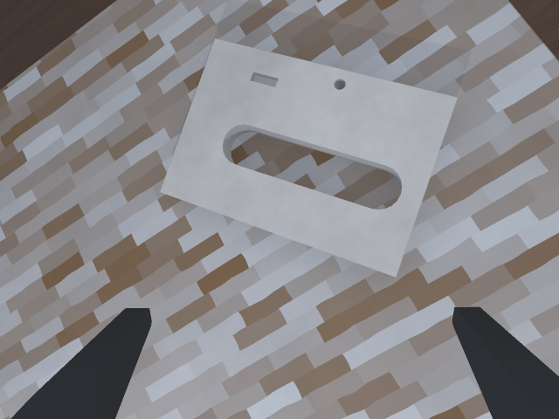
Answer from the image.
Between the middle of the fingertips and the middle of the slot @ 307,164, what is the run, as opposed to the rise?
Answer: 9.6cm
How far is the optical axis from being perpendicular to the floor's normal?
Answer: 75 degrees
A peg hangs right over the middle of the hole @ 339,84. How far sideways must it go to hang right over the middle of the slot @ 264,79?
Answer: 6.5cm
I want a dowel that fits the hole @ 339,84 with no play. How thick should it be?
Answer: 0.9cm
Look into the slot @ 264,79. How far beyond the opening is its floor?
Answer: 0.6cm
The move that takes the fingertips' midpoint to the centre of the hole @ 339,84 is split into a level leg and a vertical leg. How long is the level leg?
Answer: 15.7cm
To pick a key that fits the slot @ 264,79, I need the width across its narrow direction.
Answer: 0.8cm
